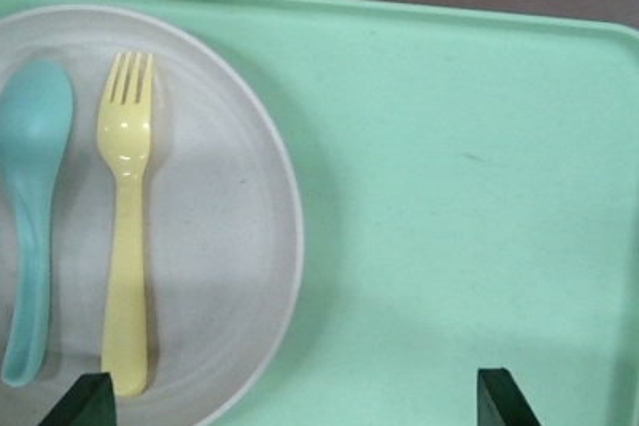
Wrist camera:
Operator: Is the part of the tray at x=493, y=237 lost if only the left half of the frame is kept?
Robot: yes
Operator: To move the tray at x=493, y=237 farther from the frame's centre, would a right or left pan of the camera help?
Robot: left
